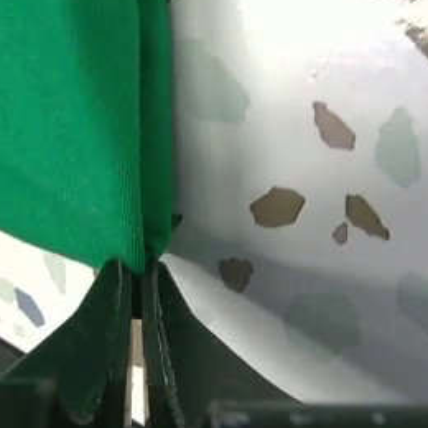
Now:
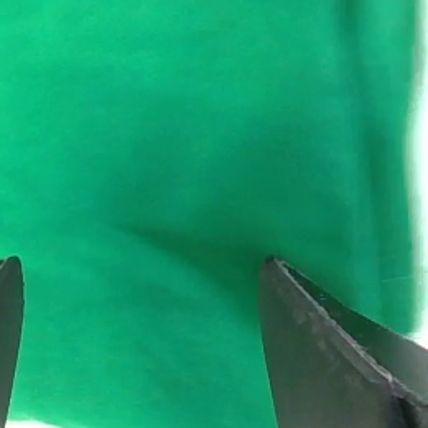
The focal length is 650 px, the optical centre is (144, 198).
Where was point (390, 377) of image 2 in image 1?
on the gripper
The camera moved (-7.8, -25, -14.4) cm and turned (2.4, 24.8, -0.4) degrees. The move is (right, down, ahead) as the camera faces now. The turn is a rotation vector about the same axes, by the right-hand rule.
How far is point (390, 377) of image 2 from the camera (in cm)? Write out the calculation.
In image 1: it moves with the camera, so can't triangulate
Depth ≈ 8.0 cm
